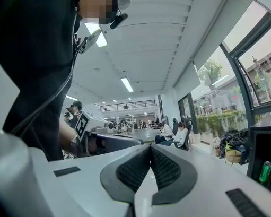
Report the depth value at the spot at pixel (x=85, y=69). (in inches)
87.7 inches
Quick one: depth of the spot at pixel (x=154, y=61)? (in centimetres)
212.3 centimetres
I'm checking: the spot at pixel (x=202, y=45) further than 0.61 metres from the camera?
yes
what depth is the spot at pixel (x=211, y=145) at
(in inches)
36.4 inches
